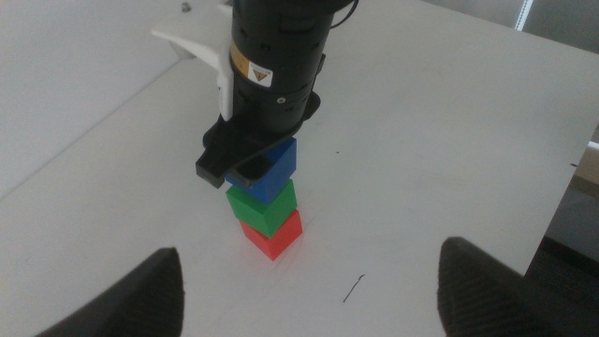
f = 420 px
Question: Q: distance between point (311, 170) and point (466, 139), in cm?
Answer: 21.4 centimeters

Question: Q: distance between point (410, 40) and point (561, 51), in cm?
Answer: 23.0 centimeters

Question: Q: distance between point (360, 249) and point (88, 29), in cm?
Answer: 47.5 centimeters

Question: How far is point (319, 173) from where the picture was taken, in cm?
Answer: 58.3 centimeters

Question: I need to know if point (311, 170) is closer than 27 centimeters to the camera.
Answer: no

